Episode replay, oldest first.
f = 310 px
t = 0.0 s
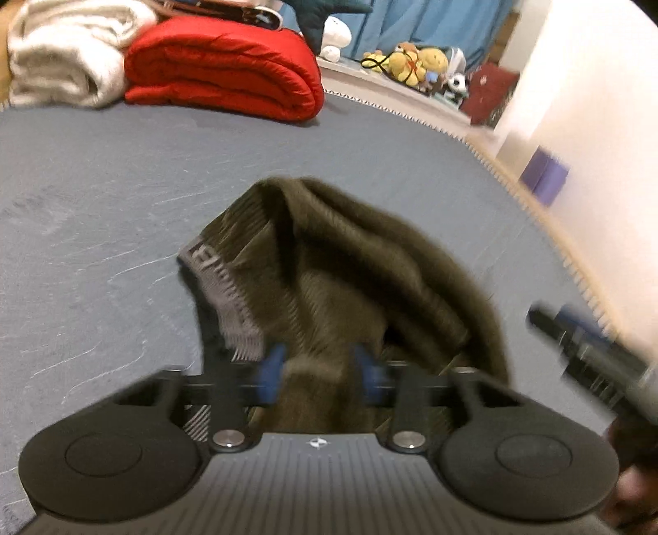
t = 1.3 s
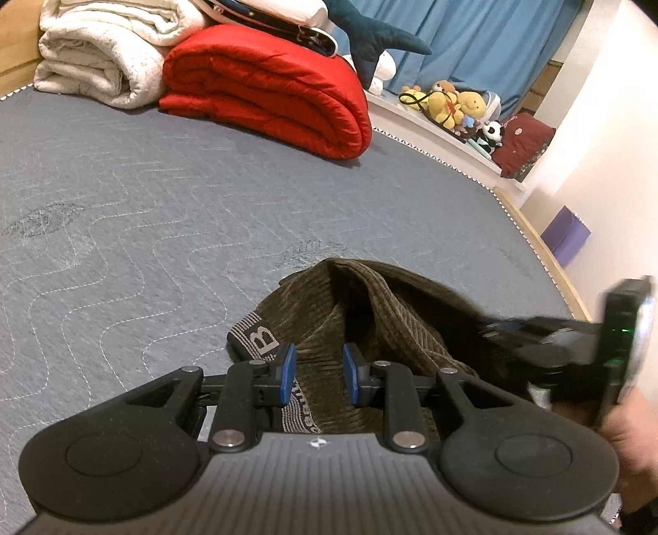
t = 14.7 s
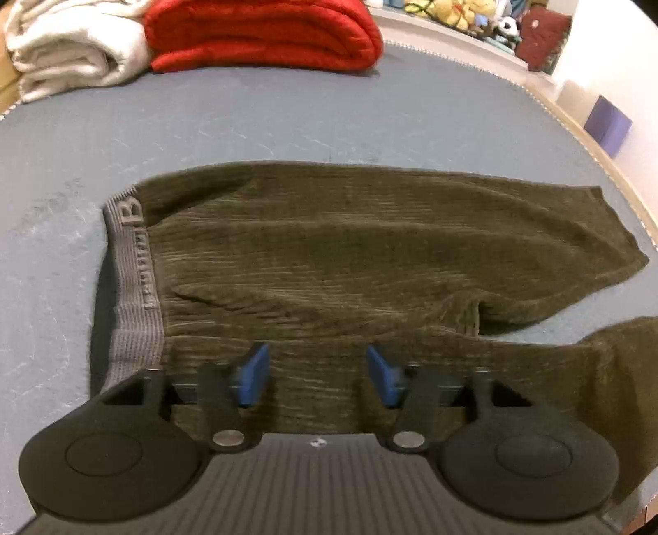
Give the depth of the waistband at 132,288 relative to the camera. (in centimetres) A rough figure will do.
22 centimetres.
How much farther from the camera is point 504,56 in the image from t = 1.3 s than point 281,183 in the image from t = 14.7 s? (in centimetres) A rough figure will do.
108 centimetres.
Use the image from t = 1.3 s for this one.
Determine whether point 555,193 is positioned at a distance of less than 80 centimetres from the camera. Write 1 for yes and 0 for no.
0
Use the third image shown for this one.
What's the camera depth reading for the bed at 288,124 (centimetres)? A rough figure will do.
45 centimetres.
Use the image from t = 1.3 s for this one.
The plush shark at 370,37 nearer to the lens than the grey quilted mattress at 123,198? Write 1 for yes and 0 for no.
0
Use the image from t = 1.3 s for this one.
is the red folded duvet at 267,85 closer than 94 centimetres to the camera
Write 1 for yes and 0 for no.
1
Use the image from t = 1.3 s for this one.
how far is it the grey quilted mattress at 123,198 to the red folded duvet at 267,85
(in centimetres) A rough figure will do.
44 centimetres.
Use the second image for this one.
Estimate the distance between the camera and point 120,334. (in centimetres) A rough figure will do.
27 centimetres.
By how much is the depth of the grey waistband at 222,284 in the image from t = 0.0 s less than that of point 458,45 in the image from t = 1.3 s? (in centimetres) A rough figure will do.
104 centimetres.
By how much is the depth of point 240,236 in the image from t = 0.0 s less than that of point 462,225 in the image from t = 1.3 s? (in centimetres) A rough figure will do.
53 centimetres.
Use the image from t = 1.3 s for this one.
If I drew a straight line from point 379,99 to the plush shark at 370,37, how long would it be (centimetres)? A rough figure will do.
46 centimetres.
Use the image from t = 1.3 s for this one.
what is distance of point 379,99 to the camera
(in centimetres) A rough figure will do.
113 centimetres.
